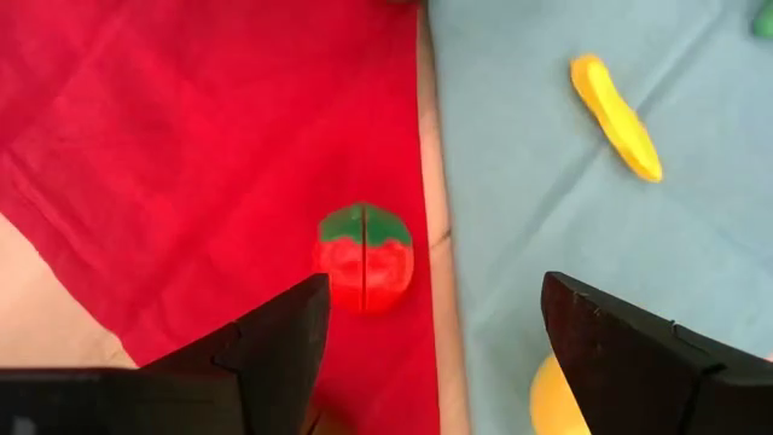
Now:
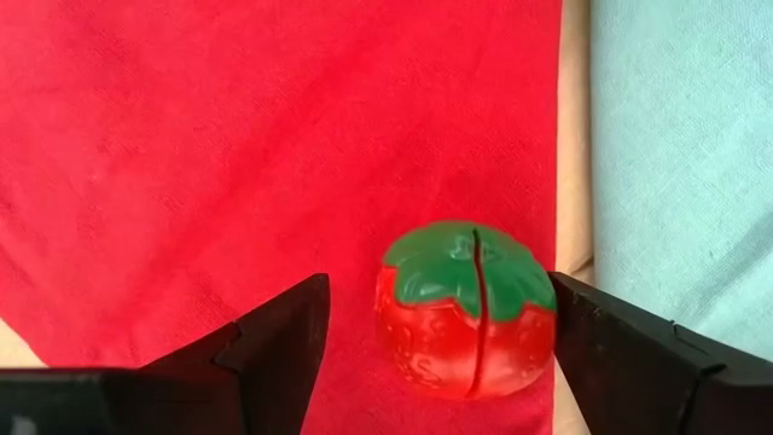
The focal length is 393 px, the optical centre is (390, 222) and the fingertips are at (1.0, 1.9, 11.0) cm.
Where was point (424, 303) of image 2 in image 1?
[334, 244]
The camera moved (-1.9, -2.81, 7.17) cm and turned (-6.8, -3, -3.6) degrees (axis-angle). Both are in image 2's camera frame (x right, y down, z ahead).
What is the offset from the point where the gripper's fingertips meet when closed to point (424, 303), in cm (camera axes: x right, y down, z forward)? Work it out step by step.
Match in image 1: (334, 244)
Lens distortion: small
Corrected for the turn = (334, 244) rotated by (6.8, 3, 3.6) degrees = (355, 194)
Parallax in y = 194 - 303 = -109 px
Pixels from centre = 194 - 222 = -28 px
Depth = (focal length * move down - pixels from centre * move ahead) / parallax = (393 * (-2.81) - (-28) * 7.17) / (-109) = (-1104.33 - (-200.76)) / (-109) = -903.57 / (-109) = 8.3 cm
Right of the camera = (x - centre x) * depth / focal length = (424 - 390) * 8.3 / 393 = 0.7 cm
Down from the camera = (y - centre y) * depth / focal length = (303 - 222) * 8.3 / 393 = 1.7 cm
From the fingertips = (right, down, depth) - fingertips = (0.7, 1.7, 8.3) - (1.0, 1.9, 11.0) = (-0.3, -0.2, -2.7) cm
If I closed now, would that point be between the fingertips? maybe
